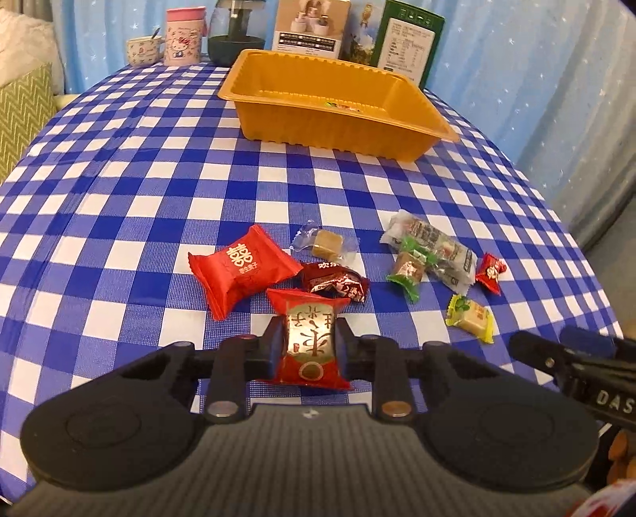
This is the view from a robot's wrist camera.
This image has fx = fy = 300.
how far is the dark red candy @ [336, 282] from the small red candy @ [491, 273] in real life
Tell me briefly.
Close to 14.4 cm.

Of the small red candy @ [491, 273] and the dark red candy @ [336, 282], which sits deeper in the scene? Tell me briefly.
Probably the small red candy.

what depth is the green candy @ [409, 273] at
Tell me briefly.
Around 20.9 cm.

does the camera sit more than 50 cm from the orange tray @ [341, 133]
No

Estimate depth: the red packet @ [242, 268]. Tell me briefly.
17.3 cm.

The spot at pixel [446, 372] and the mug @ [145, 49]: which is further from the camera? Answer in a sentence.
That's the mug @ [145, 49].

How much distance separates the camera from the spot at pixel [532, 173]? Answer in a sentence.
The depth is 84.1 cm.

By what amount is the spot at pixel [534, 78] deeper than the spot at pixel [363, 37]? Answer in a sentence.
The spot at pixel [534, 78] is farther by 18.4 cm.

